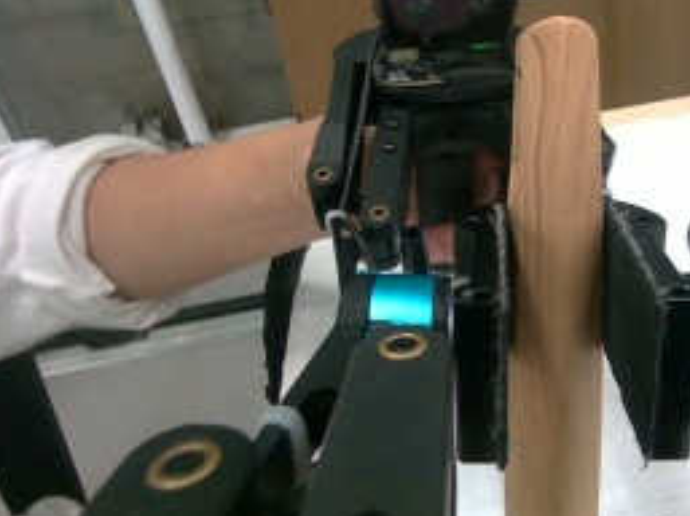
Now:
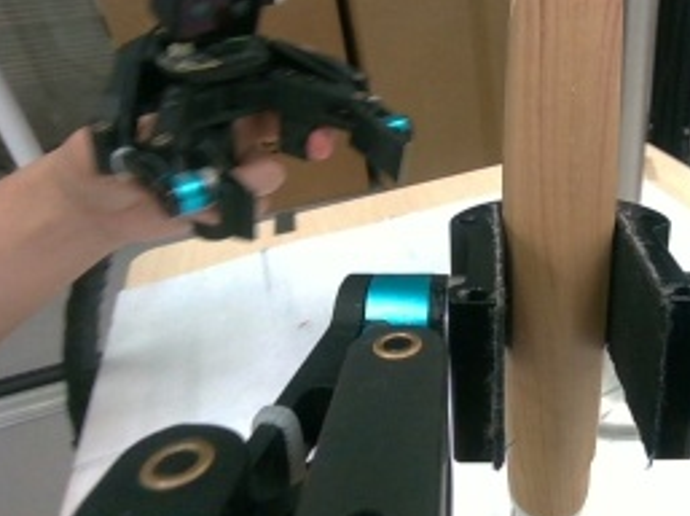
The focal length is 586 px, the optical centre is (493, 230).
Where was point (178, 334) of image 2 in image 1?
hidden
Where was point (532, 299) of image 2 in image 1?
moved
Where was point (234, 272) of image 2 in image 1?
hidden
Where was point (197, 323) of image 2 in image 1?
hidden
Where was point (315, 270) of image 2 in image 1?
hidden
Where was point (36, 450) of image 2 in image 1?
[200, 377]
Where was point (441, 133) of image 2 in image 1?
hidden
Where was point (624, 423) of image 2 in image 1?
out of view
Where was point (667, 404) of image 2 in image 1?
on the gripper
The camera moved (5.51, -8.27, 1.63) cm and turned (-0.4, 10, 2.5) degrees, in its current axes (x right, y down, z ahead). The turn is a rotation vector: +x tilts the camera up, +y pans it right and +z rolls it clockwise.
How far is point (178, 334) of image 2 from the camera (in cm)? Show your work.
In image 1: hidden, so can't triangulate
Depth by eye: about 44.3 cm
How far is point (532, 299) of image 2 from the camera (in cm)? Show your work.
In image 1: it moved, so can't triangulate
Depth by eye: about 9.4 cm
